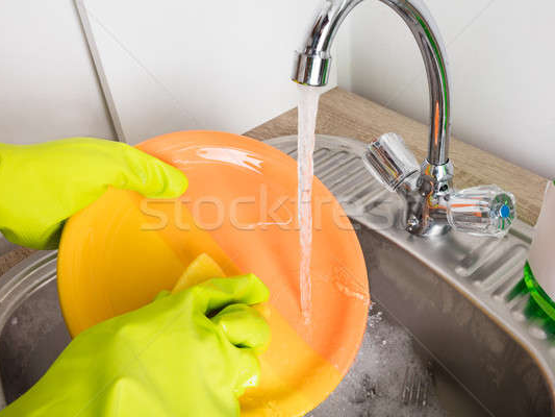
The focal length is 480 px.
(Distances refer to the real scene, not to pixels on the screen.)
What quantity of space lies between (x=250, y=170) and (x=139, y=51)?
213mm

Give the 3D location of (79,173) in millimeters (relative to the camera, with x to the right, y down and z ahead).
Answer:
(-191, -34, 468)

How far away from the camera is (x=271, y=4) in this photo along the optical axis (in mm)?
691

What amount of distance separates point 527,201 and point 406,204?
0.52 ft

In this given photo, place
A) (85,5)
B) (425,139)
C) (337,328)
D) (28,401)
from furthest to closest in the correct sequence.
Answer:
(425,139)
(85,5)
(337,328)
(28,401)

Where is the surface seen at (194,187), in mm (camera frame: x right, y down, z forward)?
(-100, -26, 580)

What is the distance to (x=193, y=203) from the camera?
1.88 feet

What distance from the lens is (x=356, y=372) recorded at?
1.91 ft

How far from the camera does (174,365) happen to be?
349 mm

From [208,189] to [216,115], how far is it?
20 cm

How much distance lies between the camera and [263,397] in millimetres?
424

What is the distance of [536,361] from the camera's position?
1.51ft

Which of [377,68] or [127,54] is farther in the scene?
[377,68]

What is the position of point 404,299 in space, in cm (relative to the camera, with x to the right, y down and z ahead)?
(16, 12, 61)

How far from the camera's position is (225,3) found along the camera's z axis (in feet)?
2.14

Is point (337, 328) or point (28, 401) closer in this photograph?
point (28, 401)

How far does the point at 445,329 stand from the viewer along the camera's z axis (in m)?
0.57

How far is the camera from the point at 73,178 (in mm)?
465

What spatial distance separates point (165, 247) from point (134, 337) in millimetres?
189

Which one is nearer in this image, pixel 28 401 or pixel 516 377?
pixel 28 401

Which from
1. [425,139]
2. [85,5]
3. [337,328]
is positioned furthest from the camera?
[425,139]

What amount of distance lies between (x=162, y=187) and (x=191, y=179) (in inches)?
1.8

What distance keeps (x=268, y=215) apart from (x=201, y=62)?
0.84 feet
